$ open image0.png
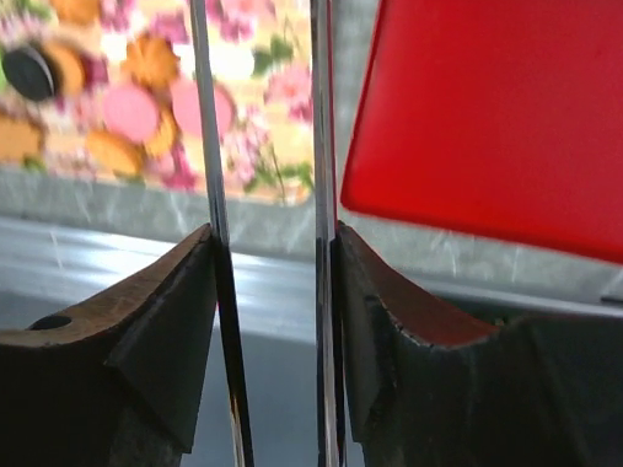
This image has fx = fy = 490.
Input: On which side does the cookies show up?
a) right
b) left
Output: b)
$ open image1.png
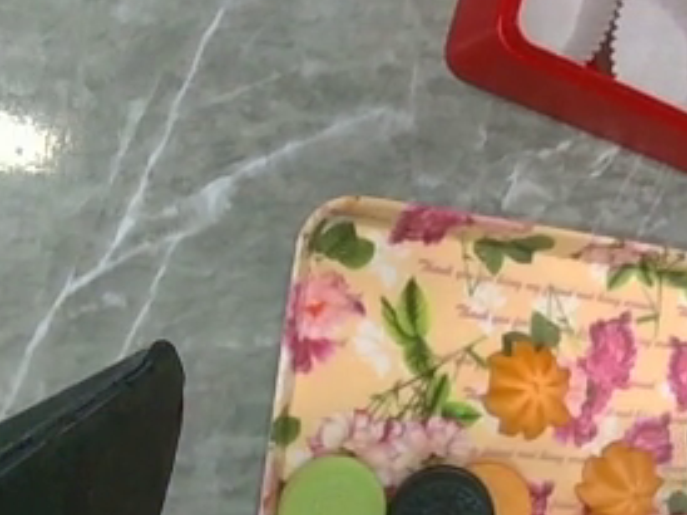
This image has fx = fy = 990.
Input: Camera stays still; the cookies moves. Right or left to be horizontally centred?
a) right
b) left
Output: b)
